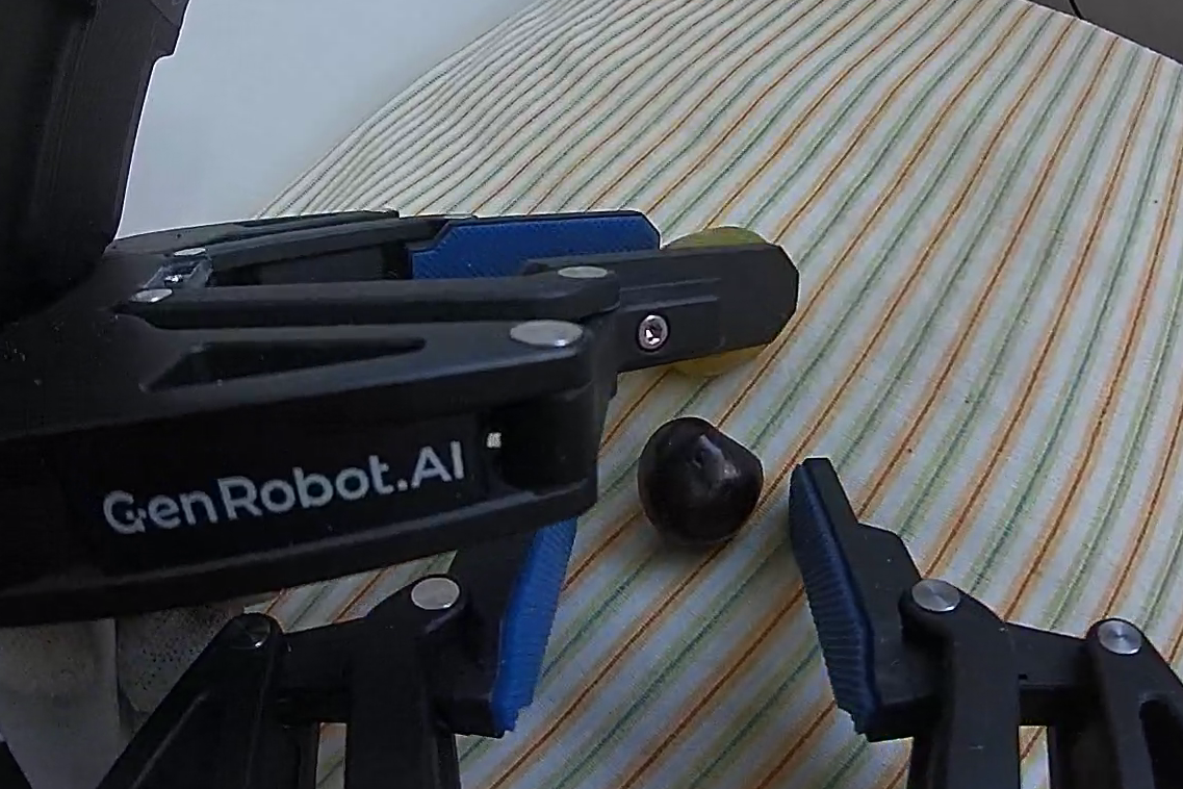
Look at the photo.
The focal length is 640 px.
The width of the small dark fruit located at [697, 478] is 2.4 cm.
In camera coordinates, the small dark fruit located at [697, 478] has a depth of 11.6 cm.
